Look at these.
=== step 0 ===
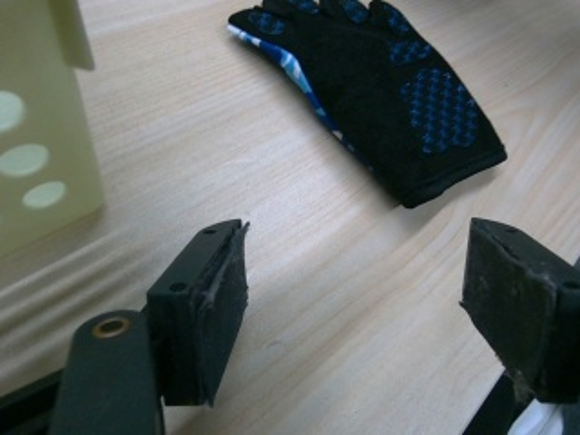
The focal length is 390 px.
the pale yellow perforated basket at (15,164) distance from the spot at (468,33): 0.234 metres
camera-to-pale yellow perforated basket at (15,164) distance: 0.087 metres
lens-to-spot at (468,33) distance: 0.224 metres
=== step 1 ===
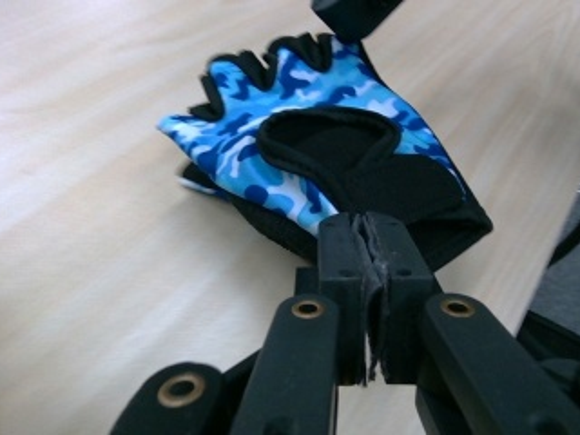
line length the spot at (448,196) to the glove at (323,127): 0.047 metres
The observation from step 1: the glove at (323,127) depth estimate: 0.130 metres
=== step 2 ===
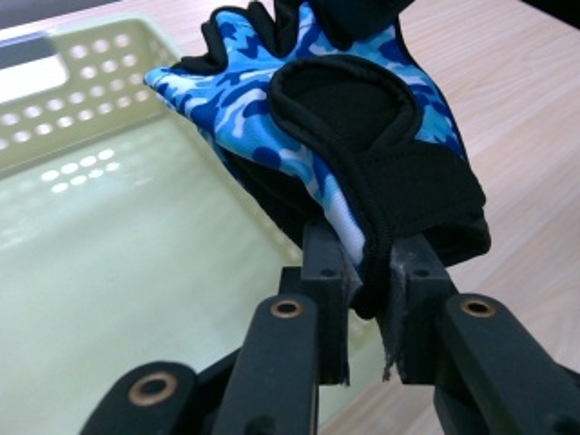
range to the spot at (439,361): 0.069 metres
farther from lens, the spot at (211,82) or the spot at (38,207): the spot at (38,207)
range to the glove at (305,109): 0.086 metres
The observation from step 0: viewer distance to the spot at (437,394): 0.121 metres
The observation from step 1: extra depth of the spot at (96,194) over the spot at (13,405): 0.048 metres
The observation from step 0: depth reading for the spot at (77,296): 0.113 metres
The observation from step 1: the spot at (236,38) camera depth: 0.257 metres
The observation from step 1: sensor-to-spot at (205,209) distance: 0.182 metres
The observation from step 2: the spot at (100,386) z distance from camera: 0.222 metres
